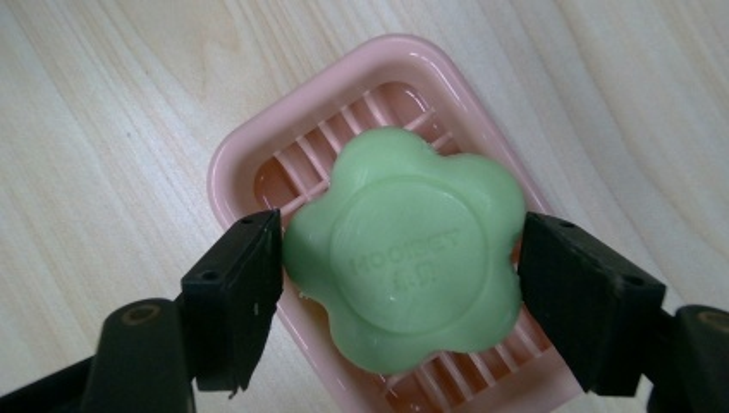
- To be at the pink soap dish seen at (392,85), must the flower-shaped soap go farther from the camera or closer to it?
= farther
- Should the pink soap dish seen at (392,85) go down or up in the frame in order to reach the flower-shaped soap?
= down
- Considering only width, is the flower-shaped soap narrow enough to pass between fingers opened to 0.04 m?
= No
